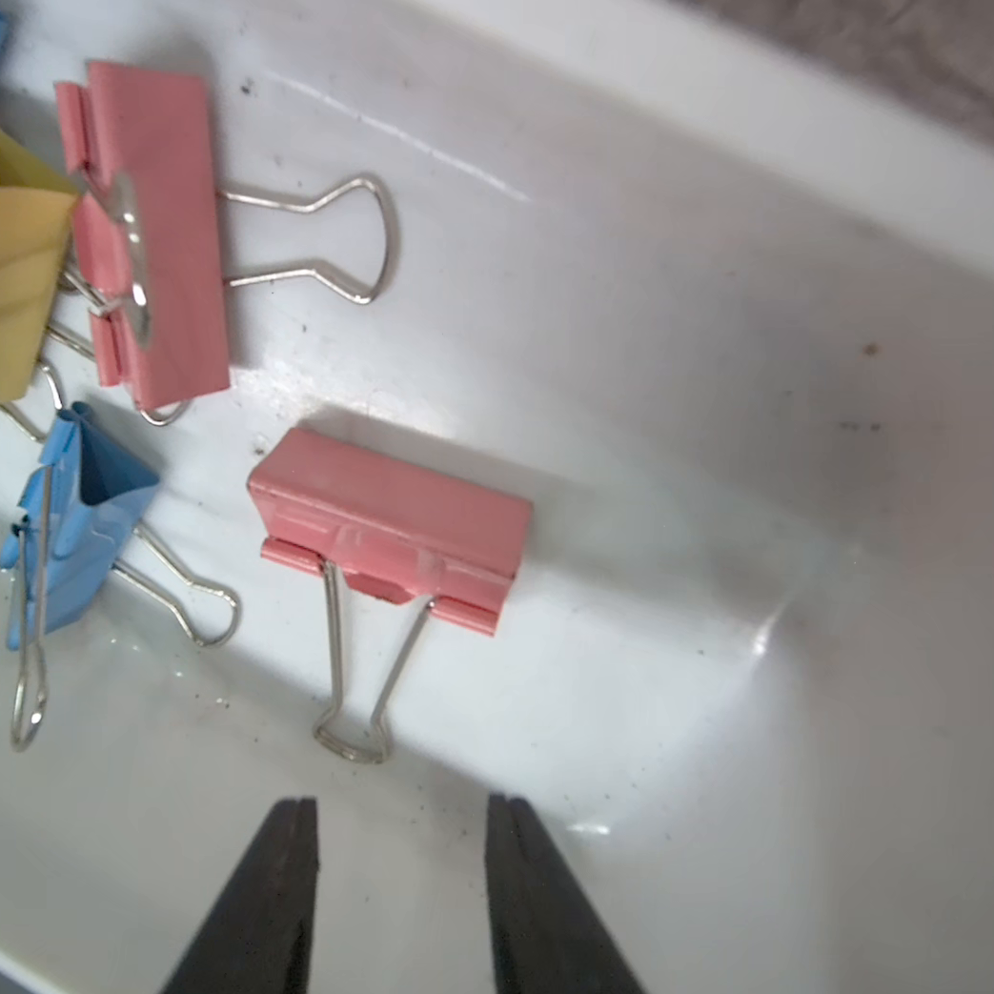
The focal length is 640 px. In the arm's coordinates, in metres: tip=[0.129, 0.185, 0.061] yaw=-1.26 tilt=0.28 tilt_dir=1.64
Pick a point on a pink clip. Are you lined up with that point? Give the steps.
Pink clip: pixel (391, 516)
Going straight down, the gripper lands at: (474, 621)
Offset right in the image ≈ -0.015 m
Offset up in the image ≈ 0.029 m
Image right, in the arm's axes = (cos(yaw), sin(yaw)) = (cos(-1.26), sin(-1.26)) = (0.306, -0.952)
Image up, in the arm's axes = (-sin(yaw), cos(yaw)) = (0.952, 0.306)
Move = offset right × image right + offset up × image up = -0.015 × (0.306, -0.952) + 0.029 × (0.952, 0.306) = (0.023, 0.023) m
New position = tip + move = (0.129, 0.185) + (0.023, 0.023) = (0.152, 0.208) m
Distance to move = √(0.023² + 0.023²) = 0.033 m
Lined up (within 0.02 m)? 0.033 ≥ 0.02, so no
